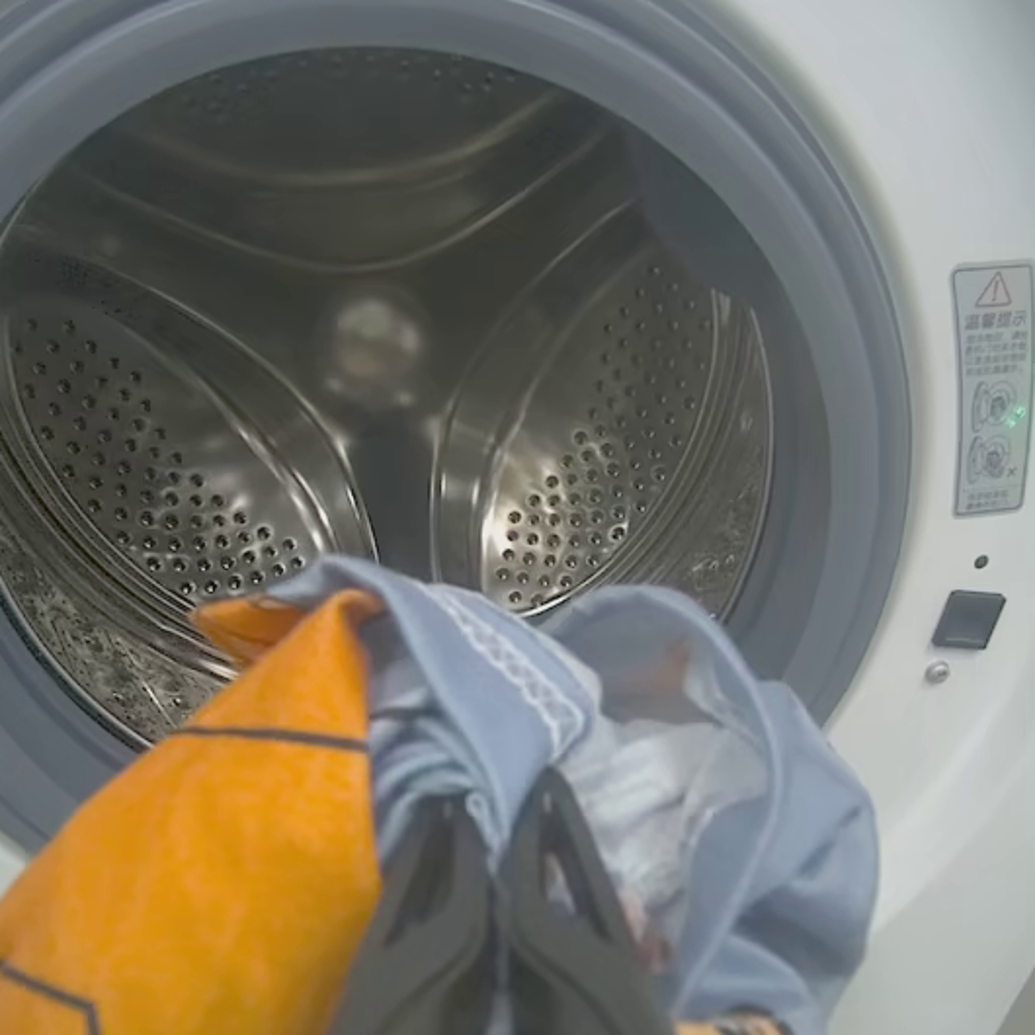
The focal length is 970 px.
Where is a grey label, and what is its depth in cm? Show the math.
Pixel: (994, 385)
Endpoints: (993, 264), (993, 514)
Size in the image = 514 - 264 = 250 px
True size ~ 8.2 cm
Depth = focal length * true size / size in the image = 970 * 8.2 / 250 = 31.8 cm
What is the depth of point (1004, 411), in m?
0.307
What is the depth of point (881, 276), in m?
0.279
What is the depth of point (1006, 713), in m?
0.359
